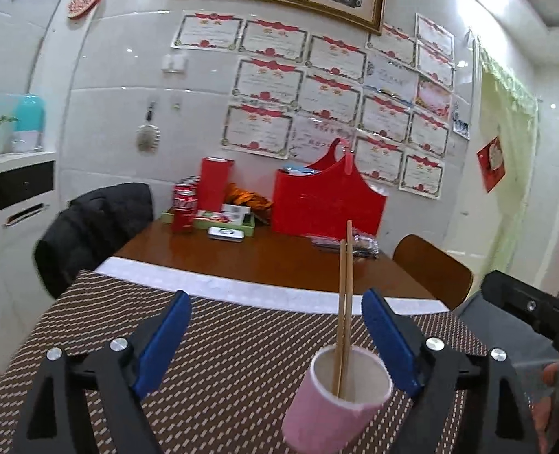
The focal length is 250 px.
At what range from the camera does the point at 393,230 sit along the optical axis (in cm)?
115.3

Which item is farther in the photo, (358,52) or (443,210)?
(443,210)

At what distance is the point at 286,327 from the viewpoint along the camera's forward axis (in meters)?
0.394

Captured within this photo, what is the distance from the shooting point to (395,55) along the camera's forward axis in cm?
88.4

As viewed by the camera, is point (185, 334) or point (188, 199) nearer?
point (185, 334)

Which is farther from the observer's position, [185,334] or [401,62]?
[401,62]

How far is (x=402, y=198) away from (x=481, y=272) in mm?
1272

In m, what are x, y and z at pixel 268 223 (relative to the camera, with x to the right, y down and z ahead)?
(-0.040, -0.013, 0.927)

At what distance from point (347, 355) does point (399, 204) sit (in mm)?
1072

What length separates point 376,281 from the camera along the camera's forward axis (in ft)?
2.092

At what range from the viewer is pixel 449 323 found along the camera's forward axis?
0.465 m

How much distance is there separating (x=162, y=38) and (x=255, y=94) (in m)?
0.506

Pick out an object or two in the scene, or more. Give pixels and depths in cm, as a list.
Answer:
- pink cup (334,409): 15.4 cm

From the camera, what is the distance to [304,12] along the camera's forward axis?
31.09 inches

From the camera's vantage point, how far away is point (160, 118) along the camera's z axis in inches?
34.41

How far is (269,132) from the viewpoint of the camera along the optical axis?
95.0 cm

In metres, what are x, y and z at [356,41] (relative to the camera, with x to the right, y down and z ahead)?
(0.346, -0.822, 0.854)

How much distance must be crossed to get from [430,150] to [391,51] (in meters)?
0.523
